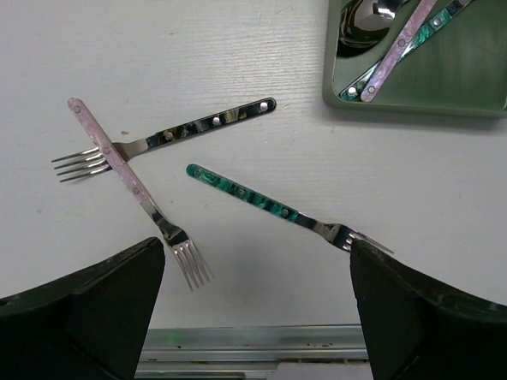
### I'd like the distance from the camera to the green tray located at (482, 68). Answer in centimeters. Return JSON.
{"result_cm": 31.0}

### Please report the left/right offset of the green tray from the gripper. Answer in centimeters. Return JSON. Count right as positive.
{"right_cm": 20.4}

